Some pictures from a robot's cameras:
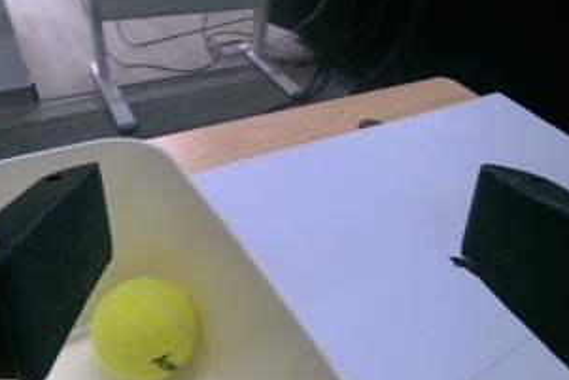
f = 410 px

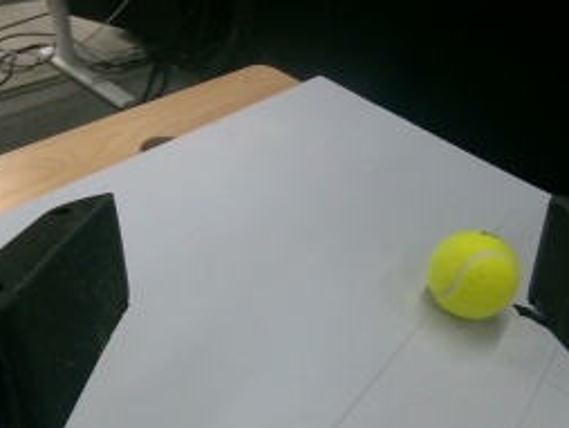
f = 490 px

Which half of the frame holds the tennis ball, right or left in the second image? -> right
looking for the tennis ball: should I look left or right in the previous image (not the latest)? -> left
